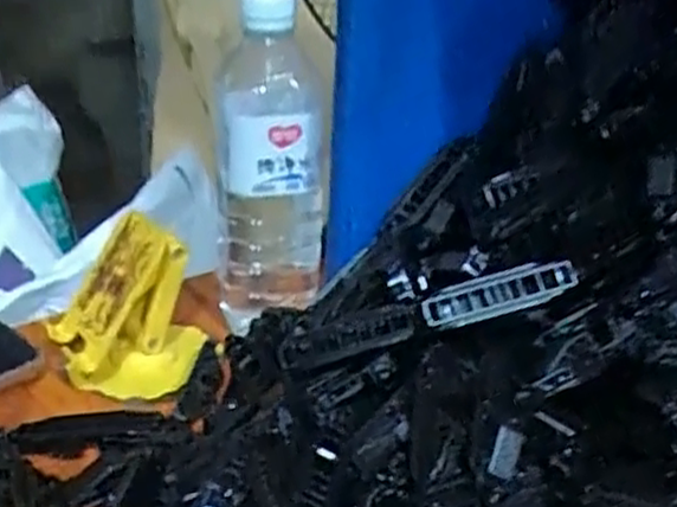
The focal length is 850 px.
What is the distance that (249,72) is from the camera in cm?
53.5

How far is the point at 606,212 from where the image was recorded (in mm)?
438

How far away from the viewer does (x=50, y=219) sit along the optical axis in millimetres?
1088

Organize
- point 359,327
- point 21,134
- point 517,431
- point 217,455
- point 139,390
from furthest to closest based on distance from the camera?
point 21,134, point 139,390, point 359,327, point 217,455, point 517,431

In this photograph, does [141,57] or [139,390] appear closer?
[139,390]

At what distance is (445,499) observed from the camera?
34.4 cm

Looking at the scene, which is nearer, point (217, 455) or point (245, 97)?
point (217, 455)

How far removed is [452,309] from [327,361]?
6.8 cm

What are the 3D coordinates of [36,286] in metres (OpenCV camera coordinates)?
(-0.270, 0.029, 0.742)

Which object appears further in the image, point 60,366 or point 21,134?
point 21,134

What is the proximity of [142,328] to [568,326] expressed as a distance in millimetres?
245

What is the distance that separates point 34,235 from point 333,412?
24.06 inches

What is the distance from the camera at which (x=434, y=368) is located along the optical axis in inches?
15.71

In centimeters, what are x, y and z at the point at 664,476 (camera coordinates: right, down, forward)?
(12.3, 8.4, 32.7)

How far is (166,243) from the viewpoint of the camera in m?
0.488

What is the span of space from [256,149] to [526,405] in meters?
0.230

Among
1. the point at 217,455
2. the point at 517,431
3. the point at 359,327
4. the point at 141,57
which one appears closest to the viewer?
the point at 517,431

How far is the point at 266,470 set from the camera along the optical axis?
1.213 ft

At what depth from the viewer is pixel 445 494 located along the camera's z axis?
344mm

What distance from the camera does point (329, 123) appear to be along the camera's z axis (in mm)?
499

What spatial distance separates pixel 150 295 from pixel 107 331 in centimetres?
3.4

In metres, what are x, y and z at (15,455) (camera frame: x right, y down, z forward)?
(-0.161, 0.101, 0.411)
